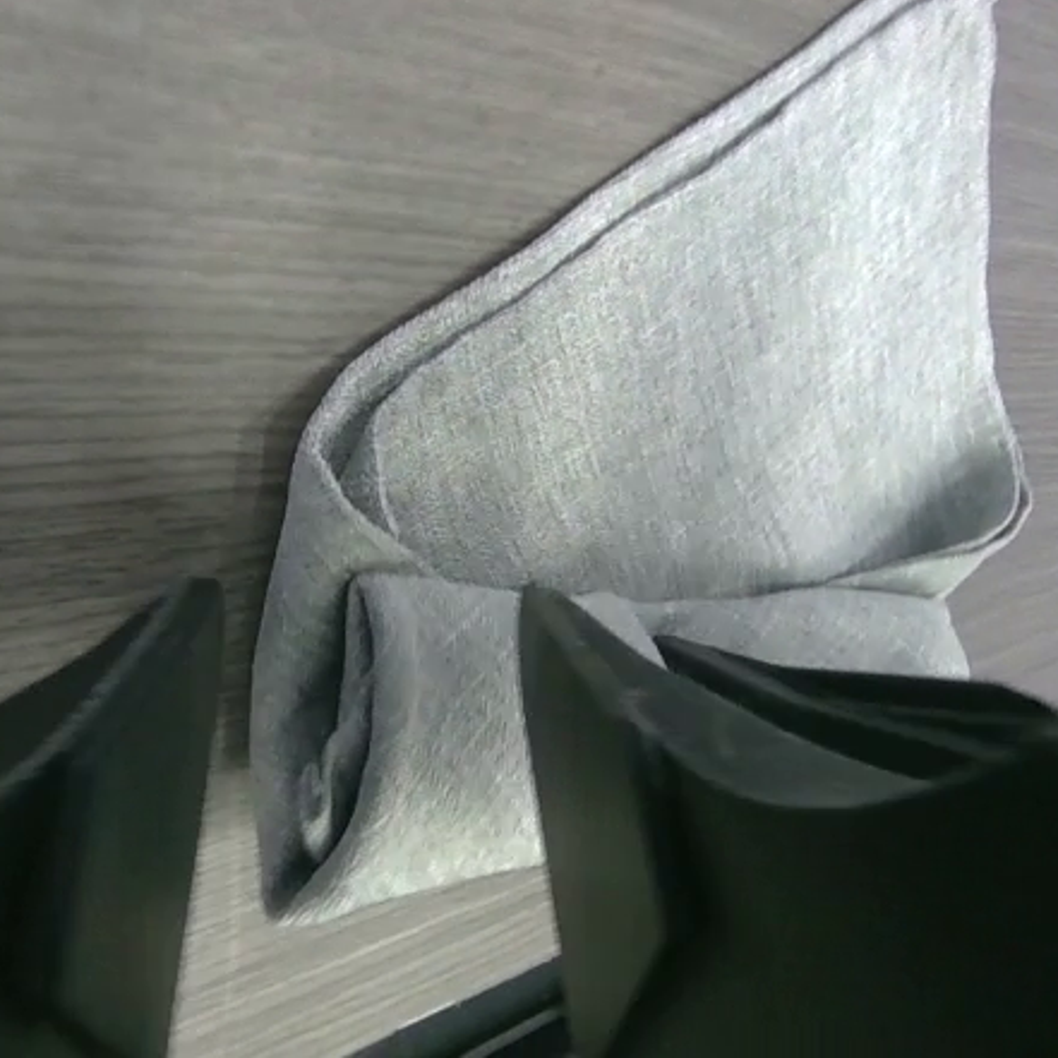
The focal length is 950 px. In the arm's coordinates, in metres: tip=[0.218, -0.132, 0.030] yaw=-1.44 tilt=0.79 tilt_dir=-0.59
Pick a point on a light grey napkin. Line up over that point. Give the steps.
Light grey napkin: pixel (711, 416)
Going straight down, the gripper lands at: (328, 576)
Error right in the picture ≈ 0.107 m
Error up in the picture ≈ 0.012 m
Picture right, in the arm's axes = (cos(yaw), sin(yaw)) = (cos(-1.44), sin(-1.44)) = (0.130, -0.991)
Picture up, in the arm's axes = (-sin(yaw), cos(yaw)) = (0.991, 0.130)
Move = error right × picture right + error up × picture up = 0.107 × (0.130, -0.991) + 0.012 × (0.991, 0.130) = (0.026, -0.104) m
New position = tip + move = (0.218, -0.132) + (0.026, -0.104) = (0.244, -0.236) m
Distance to move = √(0.026² + (-0.104)²) = 0.107 m
Already lined up (within 0.02 m)? 0.107 ≥ 0.02, so no
